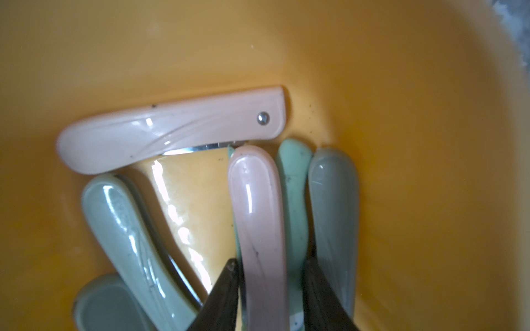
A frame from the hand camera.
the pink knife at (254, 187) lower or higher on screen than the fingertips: higher
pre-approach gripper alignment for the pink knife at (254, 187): left: 1 centimeter, up: 5 centimeters
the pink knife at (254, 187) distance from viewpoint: 8 centimeters
